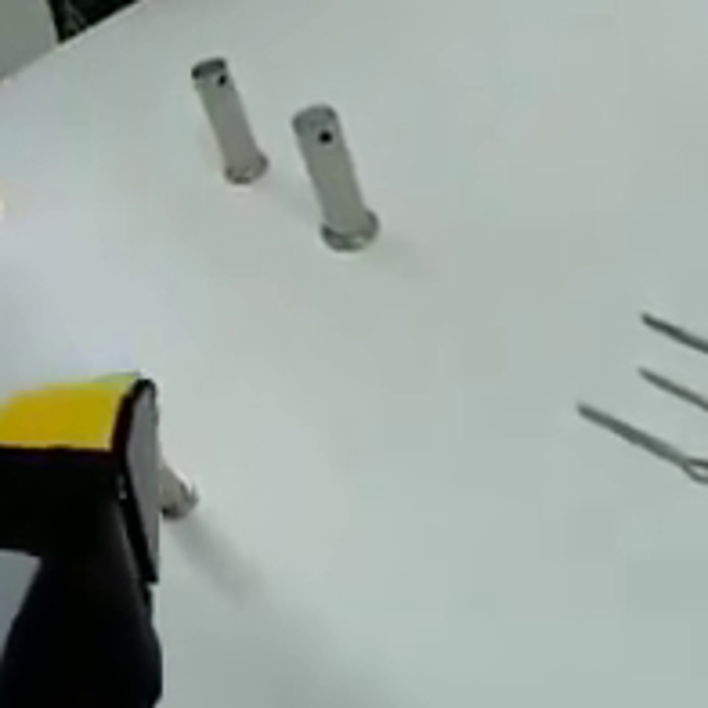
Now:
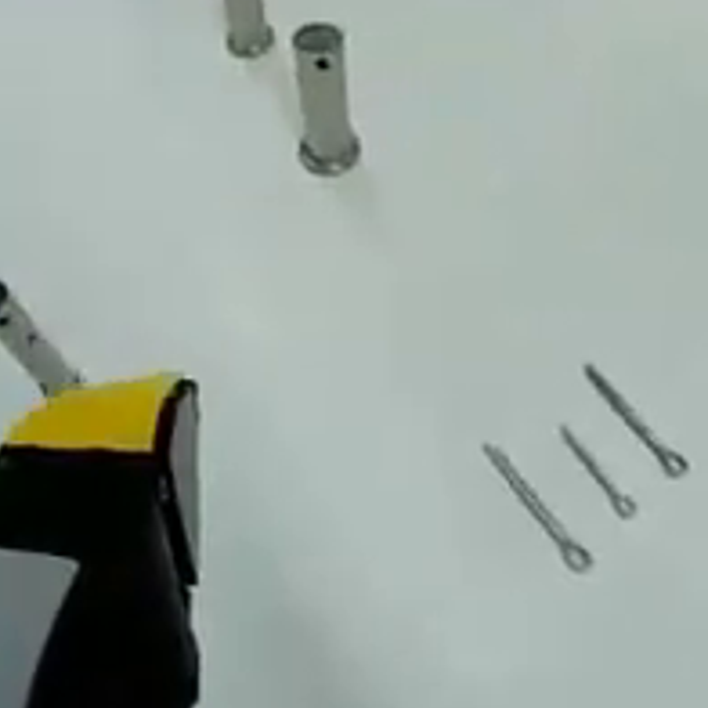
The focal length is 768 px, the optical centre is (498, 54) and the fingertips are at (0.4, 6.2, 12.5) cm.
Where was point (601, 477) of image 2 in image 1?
[693, 398]
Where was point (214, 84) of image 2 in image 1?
[227, 207]
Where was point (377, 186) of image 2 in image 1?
[404, 242]
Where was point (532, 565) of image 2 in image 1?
[656, 487]
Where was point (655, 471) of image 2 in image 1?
out of view
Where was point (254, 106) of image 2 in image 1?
[269, 213]
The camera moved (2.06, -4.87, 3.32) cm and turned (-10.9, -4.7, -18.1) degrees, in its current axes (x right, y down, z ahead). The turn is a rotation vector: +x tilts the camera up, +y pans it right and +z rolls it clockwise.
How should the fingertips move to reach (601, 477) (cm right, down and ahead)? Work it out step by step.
In image 1: (693, 398)
Lens distortion: too large to triangulate
Depth by eye ≈ 22.3 cm
Right of the camera ≈ 3.4 cm
Down from the camera ≈ 13.9 cm
Offset = (right, down, depth) - fingertips = (3.4, 13.9, 22.3) - (0.4, 6.2, 12.5) = (3.0, 7.7, 9.8) cm
Would closing now pinch that exact spot? no
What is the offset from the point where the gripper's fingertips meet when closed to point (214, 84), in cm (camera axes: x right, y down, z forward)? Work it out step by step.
In image 1: (227, 207)
Lens distortion: large, but it has little effect on this depth
Corrected for the turn = (227, 207) rotated by (10.9, 4.7, 18.1) degrees = (287, -19)
Disparity in y = -19 - 84 = -103 px
Pixels from centre = -19 - 54 = -73 px
Depth = (focal length · move down - pixels from centre · move ahead) / disparity = (768 · (-4.87) - (-73) · 3.32) / (-103) = (-3740.16 - (-242.36)) / (-103) = -3497.8 / (-103) = 34.0 cm
Right of the camera ≈ -13.2 cm
Down from the camera ≈ 1.4 cm
Offset = (right, down, depth) - fingertips = (-13.2, 1.4, 34.0) - (0.4, 6.2, 12.5) = (-13.6, -4.8, 21.5) cm
Would closing now pinch that exact spot? no
